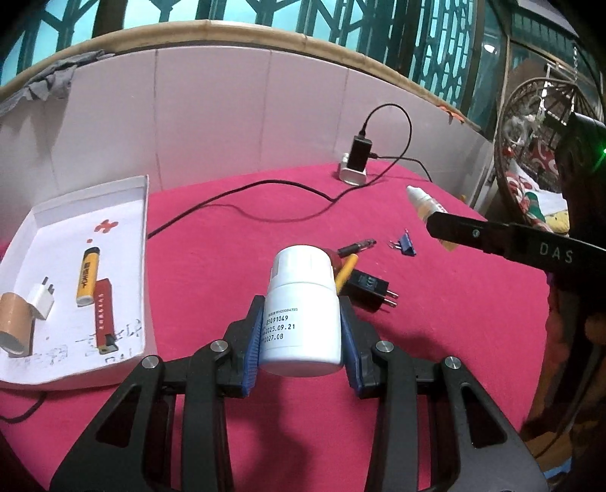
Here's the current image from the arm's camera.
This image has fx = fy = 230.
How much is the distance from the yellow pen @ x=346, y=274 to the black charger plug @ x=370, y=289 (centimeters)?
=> Approx. 2.9 cm
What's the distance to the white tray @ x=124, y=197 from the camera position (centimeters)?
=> Approx. 29.6 cm
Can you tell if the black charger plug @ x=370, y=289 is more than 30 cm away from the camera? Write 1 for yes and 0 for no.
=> 0
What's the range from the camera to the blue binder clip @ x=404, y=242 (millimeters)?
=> Approx. 319 mm
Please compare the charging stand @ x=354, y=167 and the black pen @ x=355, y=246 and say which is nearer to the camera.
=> The black pen
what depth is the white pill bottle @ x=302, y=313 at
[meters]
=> Approx. 0.089 m
